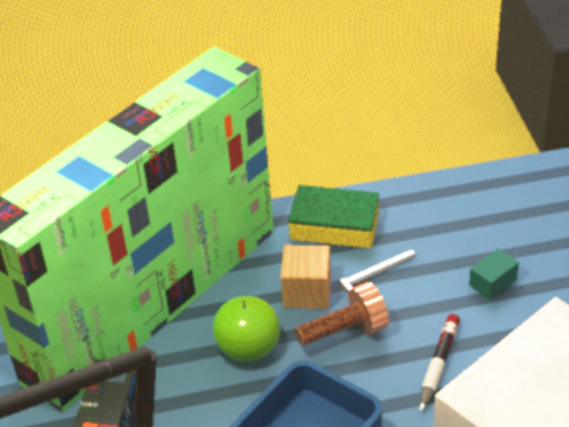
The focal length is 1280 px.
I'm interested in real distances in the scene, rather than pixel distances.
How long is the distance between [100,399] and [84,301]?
0.09m

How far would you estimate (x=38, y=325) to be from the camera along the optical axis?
42.95 inches

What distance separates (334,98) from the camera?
2522mm

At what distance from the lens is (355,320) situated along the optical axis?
120.1cm

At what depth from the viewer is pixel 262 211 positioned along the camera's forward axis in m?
1.30

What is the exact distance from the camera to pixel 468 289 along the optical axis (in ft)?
4.13

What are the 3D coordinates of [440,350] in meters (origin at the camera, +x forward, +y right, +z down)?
(1.184, 0.145, 0.127)

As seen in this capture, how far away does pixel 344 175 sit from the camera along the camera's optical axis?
2353mm

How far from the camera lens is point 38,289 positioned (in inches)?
42.20

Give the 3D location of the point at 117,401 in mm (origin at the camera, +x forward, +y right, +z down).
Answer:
(1117, -144, 162)

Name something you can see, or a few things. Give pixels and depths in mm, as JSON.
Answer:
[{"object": "bolt", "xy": [357, 312], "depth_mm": 1201}]

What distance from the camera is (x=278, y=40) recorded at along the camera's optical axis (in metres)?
2.67
